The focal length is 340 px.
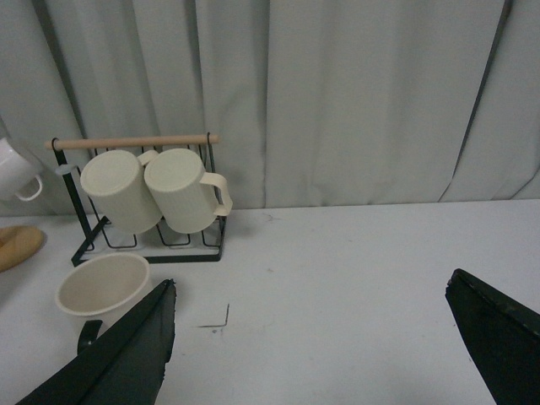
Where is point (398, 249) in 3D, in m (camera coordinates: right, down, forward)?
(0.198, 0.066, 0.518)

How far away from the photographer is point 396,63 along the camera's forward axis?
18.33 inches

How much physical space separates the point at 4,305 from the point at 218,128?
1.236ft

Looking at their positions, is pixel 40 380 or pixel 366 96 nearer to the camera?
pixel 40 380

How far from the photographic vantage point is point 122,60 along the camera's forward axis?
45.1cm

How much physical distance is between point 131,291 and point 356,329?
0.272 m

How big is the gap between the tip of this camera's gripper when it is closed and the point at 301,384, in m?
0.286

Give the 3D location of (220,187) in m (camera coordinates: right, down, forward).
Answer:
(-0.062, -0.024, 0.422)

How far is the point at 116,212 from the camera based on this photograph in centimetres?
42.7

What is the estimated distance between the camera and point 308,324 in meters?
0.401

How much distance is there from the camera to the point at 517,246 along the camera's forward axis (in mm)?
517

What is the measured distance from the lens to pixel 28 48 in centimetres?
44.3

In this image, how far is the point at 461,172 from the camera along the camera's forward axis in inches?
22.79

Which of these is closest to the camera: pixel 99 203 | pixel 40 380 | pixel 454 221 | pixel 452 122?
pixel 40 380

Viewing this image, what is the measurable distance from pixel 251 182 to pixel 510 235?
436 millimetres

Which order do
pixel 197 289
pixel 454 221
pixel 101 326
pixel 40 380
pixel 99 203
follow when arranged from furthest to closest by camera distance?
pixel 454 221 > pixel 197 289 > pixel 99 203 > pixel 40 380 > pixel 101 326

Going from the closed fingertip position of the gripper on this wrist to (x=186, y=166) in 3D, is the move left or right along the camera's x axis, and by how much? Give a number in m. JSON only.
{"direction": "left", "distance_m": 0.114}

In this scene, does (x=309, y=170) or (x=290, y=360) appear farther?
(x=309, y=170)

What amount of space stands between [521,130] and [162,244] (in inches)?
23.58

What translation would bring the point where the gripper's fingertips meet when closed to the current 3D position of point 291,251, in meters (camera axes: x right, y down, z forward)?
(0.025, 0.048, 0.420)

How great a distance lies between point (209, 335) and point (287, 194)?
0.291 metres

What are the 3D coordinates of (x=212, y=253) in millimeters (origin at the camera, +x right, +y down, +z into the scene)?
(-89, 72, 516)

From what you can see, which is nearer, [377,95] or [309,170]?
[377,95]

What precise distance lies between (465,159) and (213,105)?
42.4 cm

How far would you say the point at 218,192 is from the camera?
1.543 ft

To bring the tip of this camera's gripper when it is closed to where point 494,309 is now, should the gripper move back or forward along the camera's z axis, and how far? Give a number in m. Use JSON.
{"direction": "back", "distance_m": 0.021}

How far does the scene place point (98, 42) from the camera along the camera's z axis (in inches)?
16.99
